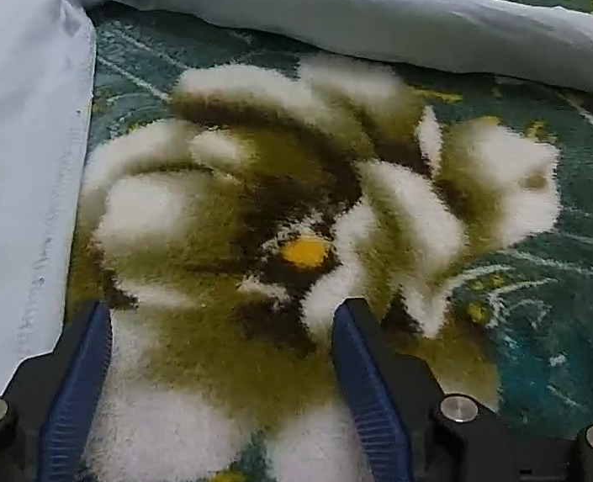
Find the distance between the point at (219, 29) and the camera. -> 7.9 in
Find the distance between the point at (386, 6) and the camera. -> 6.4 in
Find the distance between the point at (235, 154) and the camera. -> 6.2 in
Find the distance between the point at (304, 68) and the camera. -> 7.2 in
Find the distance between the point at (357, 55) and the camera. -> 7.2 in
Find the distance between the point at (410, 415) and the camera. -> 3.3 in
